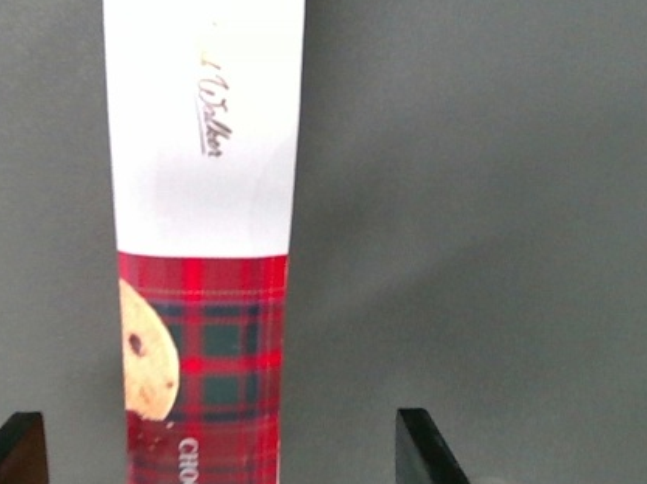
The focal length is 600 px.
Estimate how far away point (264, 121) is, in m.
0.127
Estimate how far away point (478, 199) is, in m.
0.217
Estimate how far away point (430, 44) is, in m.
0.202
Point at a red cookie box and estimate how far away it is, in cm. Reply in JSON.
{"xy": [208, 227], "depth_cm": 13.3}
